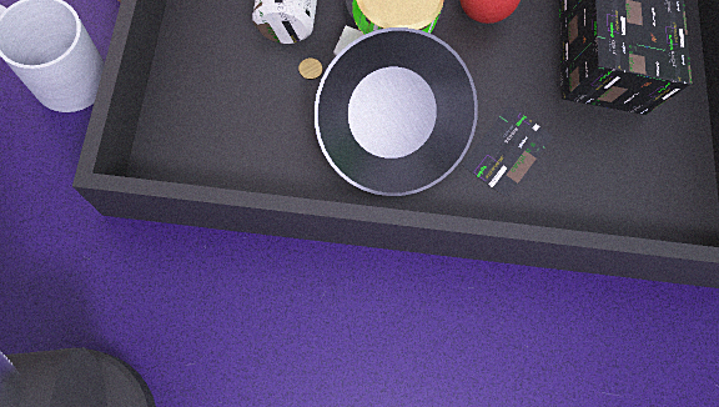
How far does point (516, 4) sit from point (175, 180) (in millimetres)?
380

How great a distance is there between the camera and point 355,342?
0.507m

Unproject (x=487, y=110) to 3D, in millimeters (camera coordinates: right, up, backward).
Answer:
(129, 94, -595)

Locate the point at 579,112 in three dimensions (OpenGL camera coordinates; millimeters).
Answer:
(224, 92, -604)

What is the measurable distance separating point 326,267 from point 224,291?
0.312 ft

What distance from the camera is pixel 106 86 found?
48.5 centimetres

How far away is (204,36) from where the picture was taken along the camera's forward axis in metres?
0.593

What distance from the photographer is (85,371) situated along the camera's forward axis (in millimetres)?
345

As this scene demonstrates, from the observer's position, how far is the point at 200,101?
0.568 meters

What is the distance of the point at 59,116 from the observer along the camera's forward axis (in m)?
0.552

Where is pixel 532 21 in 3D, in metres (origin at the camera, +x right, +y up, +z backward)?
(0.185, 0.195, -0.637)

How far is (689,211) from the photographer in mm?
578

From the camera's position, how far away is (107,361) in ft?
1.472

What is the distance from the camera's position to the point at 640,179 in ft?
1.919
